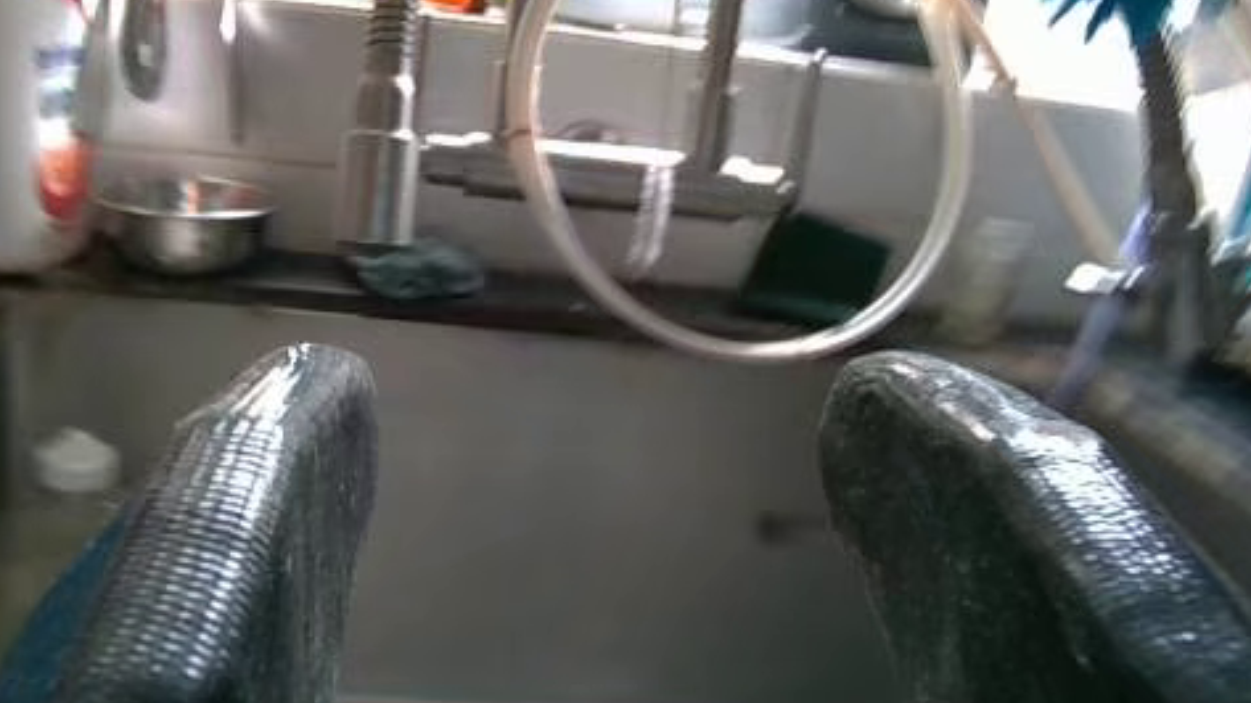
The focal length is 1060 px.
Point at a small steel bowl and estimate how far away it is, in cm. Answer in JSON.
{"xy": [175, 225], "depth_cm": 49.5}
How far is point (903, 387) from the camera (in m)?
0.09
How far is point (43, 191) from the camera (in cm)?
48.3
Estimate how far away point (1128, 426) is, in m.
0.49
